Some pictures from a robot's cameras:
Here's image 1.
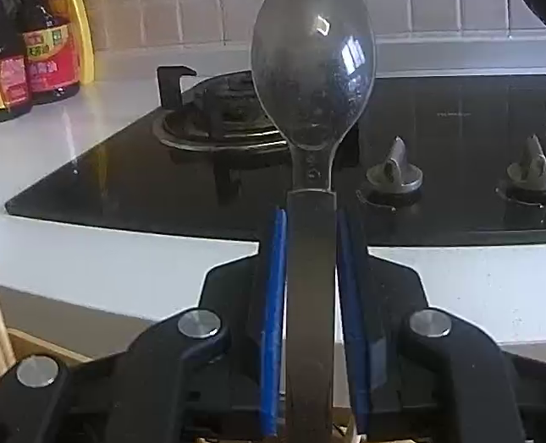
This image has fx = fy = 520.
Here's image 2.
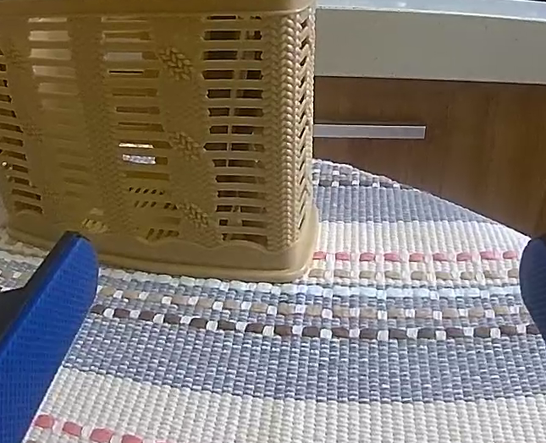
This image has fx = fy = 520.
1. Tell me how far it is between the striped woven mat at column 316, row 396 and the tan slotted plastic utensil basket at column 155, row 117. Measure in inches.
5.4 inches
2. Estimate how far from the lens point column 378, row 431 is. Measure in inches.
7.5 inches
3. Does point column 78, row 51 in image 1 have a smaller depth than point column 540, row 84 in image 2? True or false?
False
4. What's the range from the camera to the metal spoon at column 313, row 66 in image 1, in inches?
5.0 inches
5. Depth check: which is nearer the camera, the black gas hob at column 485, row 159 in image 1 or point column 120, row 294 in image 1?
Point column 120, row 294 in image 1
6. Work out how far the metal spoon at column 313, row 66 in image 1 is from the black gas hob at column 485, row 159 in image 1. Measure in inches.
12.4 inches
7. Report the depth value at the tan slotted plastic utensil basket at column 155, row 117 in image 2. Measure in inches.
8.6 inches
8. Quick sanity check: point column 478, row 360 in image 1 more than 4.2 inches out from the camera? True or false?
False
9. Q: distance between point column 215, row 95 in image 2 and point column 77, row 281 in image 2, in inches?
4.9 inches
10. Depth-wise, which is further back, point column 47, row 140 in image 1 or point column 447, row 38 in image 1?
Point column 447, row 38 in image 1
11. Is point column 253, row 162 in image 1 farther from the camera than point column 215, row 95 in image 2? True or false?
True
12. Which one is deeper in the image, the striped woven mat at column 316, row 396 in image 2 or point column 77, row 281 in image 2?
The striped woven mat at column 316, row 396 in image 2
